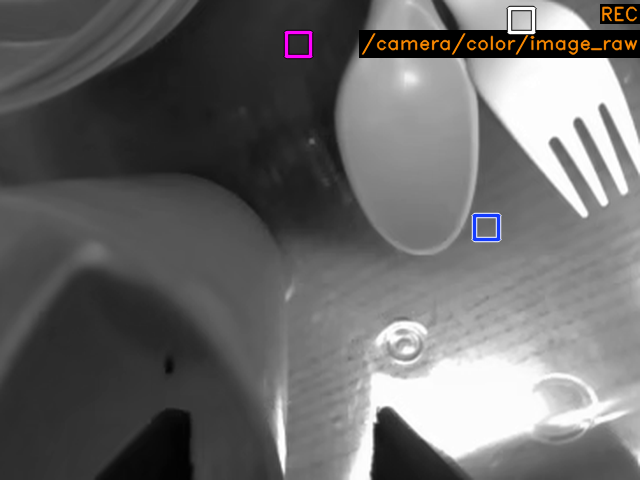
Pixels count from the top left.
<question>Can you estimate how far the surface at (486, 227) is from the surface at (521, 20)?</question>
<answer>0.050 m.</answer>
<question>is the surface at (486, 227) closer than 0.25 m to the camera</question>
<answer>Yes.</answer>
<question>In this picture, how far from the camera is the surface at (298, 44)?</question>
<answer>0.142 m.</answer>
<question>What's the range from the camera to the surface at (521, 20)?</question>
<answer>0.136 m.</answer>
